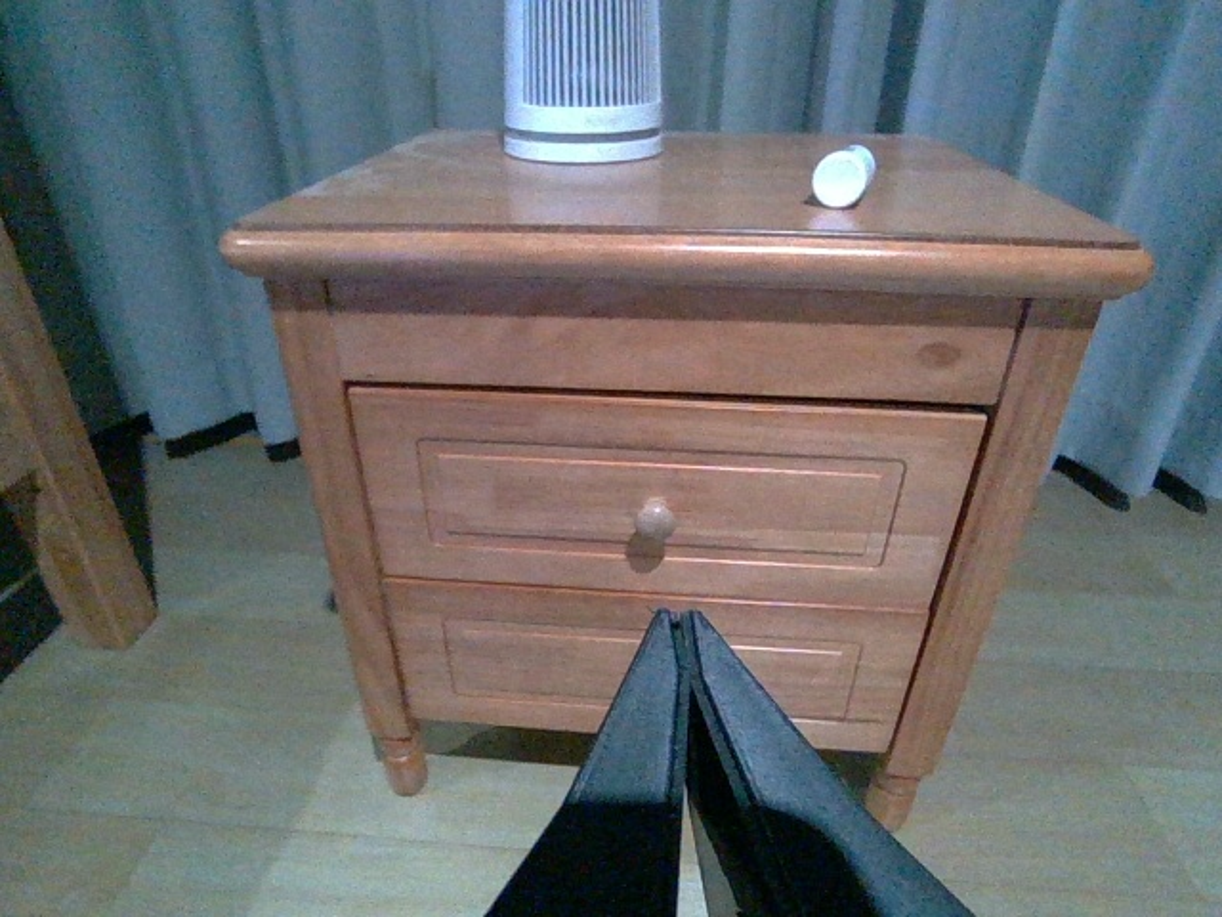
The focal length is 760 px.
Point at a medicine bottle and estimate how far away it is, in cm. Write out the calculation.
Pixel: (841, 172)
Edge pixels: (820, 160), (866, 191)
Span in the image = sqrt((866 - 820)^2 + (191 - 160)^2) = 55 px
Physical span: about 3.2 cm
Distance from the camera = focal length * physical span / span in the image = 760 * 3.2 / 55 = 44.2 cm
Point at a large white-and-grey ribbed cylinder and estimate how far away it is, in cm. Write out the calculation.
Pixel: (583, 79)
Edge pixels: (505, 82), (661, 82)
Span in the image = 661 - 505 = 156 px
Physical span: about 12.2 cm
Distance from the camera = focal length * physical span / span in the image = 760 * 12.2 / 156 = 59.4 cm
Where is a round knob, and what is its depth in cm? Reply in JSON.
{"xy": [653, 518], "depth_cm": 48.5}
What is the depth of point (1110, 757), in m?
0.730
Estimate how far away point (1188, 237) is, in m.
0.901
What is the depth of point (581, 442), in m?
0.472
